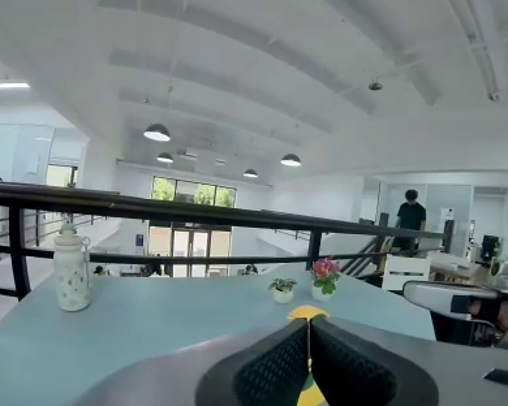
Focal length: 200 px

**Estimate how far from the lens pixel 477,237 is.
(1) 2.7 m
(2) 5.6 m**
(1) 2.7 m

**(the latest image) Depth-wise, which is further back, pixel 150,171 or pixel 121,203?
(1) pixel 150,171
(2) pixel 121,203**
(1) pixel 150,171

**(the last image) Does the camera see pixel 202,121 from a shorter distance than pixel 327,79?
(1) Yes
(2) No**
(2) No

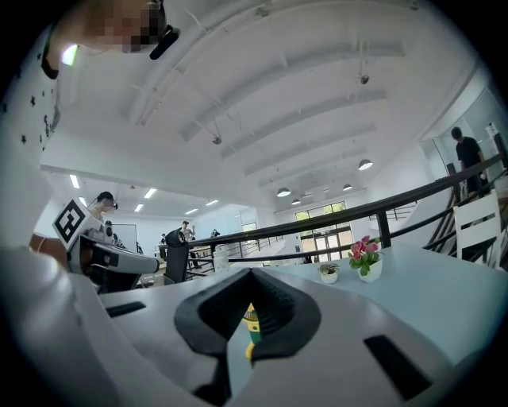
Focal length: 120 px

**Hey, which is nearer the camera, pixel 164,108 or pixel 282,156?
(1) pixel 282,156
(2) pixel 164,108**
(2) pixel 164,108

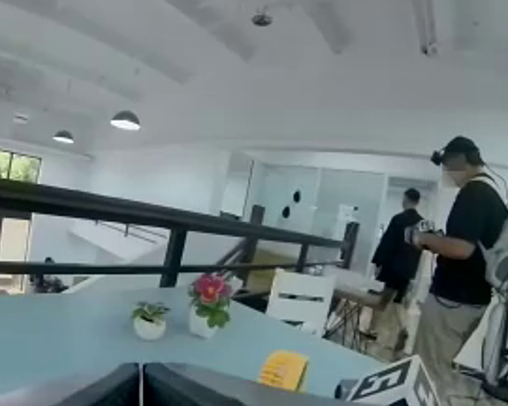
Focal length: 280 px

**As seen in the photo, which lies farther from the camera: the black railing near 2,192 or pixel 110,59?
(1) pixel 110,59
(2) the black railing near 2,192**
(1) pixel 110,59

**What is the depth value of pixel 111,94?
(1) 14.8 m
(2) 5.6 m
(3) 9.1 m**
(2) 5.6 m

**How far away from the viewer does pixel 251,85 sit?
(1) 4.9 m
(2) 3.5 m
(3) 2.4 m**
(1) 4.9 m

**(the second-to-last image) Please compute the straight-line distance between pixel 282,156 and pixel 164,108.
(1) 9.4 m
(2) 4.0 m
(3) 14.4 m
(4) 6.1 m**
(2) 4.0 m

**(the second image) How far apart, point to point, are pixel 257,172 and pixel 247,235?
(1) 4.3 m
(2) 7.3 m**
(1) 4.3 m

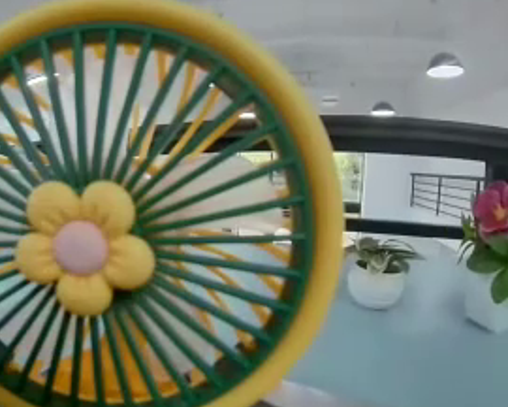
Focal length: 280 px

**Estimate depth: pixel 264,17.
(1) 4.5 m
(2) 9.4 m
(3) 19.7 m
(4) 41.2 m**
(1) 4.5 m

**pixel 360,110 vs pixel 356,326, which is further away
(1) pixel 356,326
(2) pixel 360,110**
(2) pixel 360,110

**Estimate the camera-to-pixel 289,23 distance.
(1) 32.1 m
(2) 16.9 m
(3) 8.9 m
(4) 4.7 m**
(4) 4.7 m

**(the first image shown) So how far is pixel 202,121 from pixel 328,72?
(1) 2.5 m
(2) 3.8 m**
(2) 3.8 m

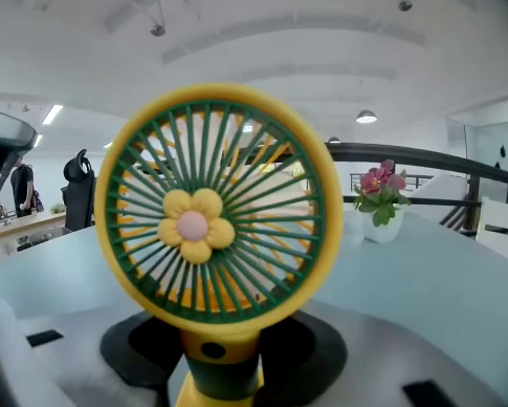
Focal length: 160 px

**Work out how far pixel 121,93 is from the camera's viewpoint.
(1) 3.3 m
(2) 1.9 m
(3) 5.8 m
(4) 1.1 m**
(2) 1.9 m

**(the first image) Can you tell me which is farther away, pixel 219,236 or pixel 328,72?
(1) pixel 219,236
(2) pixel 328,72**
(1) pixel 219,236

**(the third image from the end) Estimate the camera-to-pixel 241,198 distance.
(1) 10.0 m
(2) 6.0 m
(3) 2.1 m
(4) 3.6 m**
(2) 6.0 m

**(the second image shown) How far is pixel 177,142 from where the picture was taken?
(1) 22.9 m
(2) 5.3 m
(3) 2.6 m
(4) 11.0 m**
(3) 2.6 m

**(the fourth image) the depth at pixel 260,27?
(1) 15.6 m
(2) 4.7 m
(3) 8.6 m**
(2) 4.7 m

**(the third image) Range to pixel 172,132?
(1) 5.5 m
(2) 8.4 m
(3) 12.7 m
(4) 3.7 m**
(1) 5.5 m

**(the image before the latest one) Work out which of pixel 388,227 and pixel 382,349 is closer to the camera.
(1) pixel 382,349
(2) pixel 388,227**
(1) pixel 382,349

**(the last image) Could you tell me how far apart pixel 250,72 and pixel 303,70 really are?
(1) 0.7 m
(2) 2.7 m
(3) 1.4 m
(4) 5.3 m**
(3) 1.4 m

